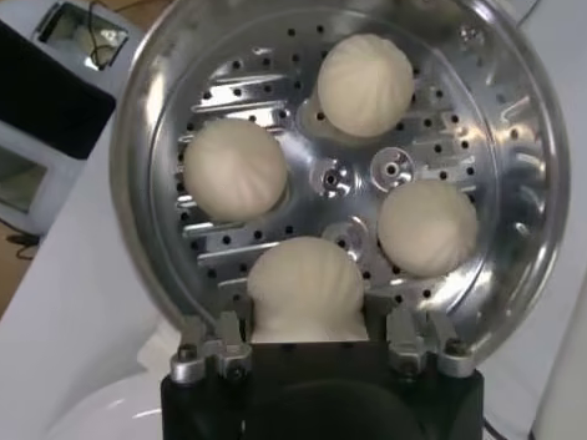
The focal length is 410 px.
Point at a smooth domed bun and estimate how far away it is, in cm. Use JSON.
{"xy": [234, 160], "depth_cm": 27.4}
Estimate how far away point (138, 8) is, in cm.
129.5
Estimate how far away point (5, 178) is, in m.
1.033
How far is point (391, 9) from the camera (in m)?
0.318
